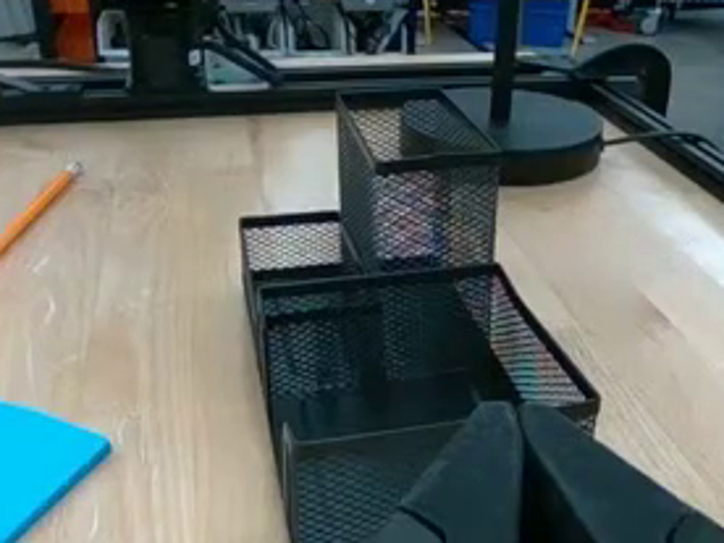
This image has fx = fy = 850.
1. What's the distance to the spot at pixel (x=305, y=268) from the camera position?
~17.6 in
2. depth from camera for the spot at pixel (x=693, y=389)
~14.4 in
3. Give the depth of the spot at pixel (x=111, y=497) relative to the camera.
~12.3 in
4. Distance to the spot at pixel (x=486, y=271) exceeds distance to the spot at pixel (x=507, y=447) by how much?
~10.6 in
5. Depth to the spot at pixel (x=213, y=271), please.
~18.4 in
